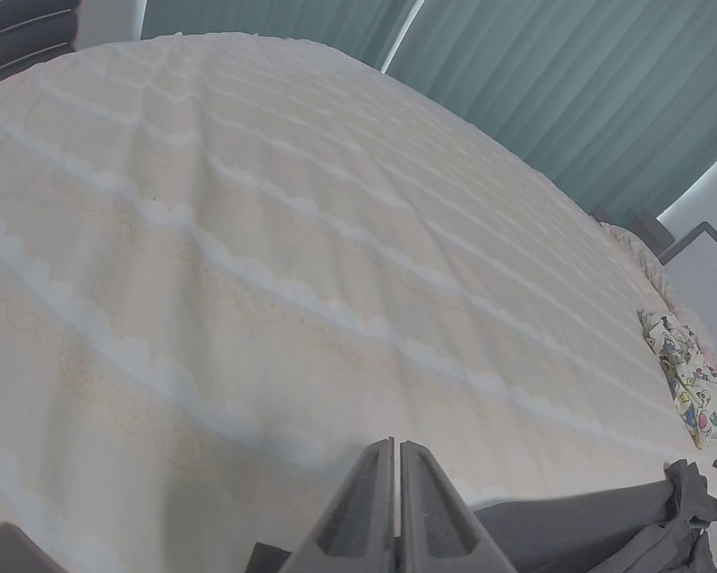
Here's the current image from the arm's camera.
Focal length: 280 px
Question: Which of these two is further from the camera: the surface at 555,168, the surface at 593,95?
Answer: Of the surface at 555,168 and the surface at 593,95, the camera is farther from the surface at 555,168.

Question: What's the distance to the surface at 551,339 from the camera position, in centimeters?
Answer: The distance between the camera and the surface at 551,339 comes out to 24.0 centimetres.

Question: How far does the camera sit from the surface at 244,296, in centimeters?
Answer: Seen from the camera, the surface at 244,296 lies at a depth of 14.6 centimetres.

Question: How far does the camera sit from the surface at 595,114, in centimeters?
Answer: From the viewpoint of this photo, the surface at 595,114 is 98.6 centimetres away.

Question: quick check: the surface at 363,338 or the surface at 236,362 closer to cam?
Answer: Of the surface at 363,338 and the surface at 236,362, the one in front from the camera's view is the surface at 236,362.

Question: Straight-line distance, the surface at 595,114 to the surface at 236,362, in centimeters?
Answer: The vector from the surface at 595,114 to the surface at 236,362 has a length of 175.3 centimetres.

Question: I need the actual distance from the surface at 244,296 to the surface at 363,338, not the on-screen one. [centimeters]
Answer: In the real scene, the surface at 244,296 and the surface at 363,338 are separated by 6.9 centimetres, point to point.

